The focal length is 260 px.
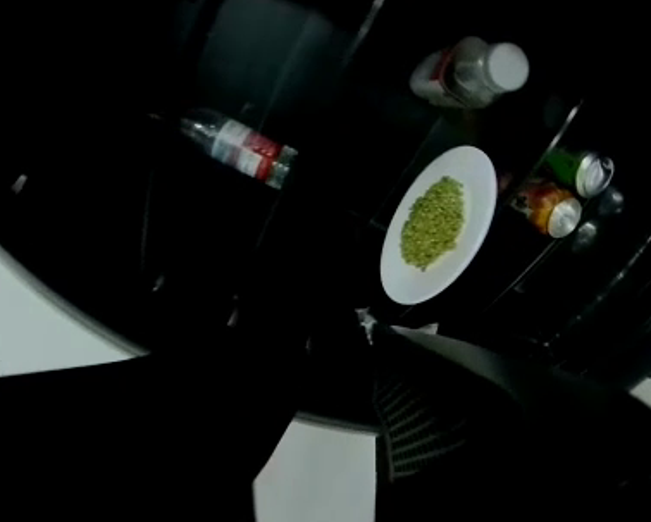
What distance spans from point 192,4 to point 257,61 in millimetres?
137

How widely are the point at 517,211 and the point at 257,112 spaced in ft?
1.28

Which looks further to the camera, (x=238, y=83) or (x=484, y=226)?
(x=238, y=83)

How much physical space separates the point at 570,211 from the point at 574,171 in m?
0.05

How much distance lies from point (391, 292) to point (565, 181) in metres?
0.25

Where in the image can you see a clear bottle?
(472, 73)

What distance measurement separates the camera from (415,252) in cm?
22.6

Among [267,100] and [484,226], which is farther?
[267,100]

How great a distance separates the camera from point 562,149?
221mm

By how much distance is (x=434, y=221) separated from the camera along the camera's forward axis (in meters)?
0.21

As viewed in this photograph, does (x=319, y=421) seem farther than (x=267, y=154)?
No

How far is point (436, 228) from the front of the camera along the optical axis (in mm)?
209

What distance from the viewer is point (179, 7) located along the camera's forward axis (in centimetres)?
23.1

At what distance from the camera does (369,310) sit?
0.955ft

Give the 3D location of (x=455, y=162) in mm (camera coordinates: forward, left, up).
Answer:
(212, -121, 86)

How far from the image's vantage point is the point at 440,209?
21.3 cm

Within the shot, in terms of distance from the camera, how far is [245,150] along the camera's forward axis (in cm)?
31.7

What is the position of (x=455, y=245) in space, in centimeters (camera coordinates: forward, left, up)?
(18.4, -9.7, 0.9)
